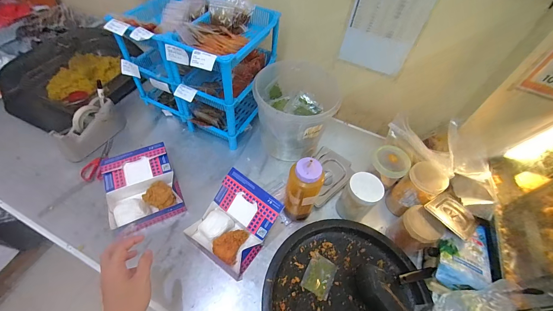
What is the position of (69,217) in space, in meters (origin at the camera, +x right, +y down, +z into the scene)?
(-0.553, 0.167, 0.675)

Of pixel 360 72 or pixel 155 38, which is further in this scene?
pixel 360 72

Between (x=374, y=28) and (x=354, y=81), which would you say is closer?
(x=374, y=28)

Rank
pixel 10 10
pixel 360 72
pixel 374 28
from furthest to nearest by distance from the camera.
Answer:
pixel 10 10, pixel 360 72, pixel 374 28

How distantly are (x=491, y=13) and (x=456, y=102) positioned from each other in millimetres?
284

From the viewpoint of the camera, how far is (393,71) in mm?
859

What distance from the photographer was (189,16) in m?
0.720

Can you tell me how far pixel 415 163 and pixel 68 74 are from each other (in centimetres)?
115.4

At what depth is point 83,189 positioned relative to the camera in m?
0.741

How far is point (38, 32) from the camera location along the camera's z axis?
97.0 centimetres

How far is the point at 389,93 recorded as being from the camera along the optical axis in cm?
92.8

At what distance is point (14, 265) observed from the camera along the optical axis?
125.4 cm

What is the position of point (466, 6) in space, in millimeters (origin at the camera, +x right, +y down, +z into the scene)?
(492, -384, 653)

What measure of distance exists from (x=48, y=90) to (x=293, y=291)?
1.039 metres

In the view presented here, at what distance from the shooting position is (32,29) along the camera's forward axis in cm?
97.7

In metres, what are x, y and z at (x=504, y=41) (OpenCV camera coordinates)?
(0.604, -0.303, 0.671)

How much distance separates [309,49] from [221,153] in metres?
0.493

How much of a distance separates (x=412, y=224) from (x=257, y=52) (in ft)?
2.257

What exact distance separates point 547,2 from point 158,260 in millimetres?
1104

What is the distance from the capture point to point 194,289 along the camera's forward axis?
0.605m

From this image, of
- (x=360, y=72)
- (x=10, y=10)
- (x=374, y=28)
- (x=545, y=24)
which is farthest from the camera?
(x=10, y=10)

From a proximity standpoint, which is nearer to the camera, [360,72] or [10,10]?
[360,72]

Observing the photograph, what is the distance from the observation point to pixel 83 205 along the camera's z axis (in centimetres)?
70.6
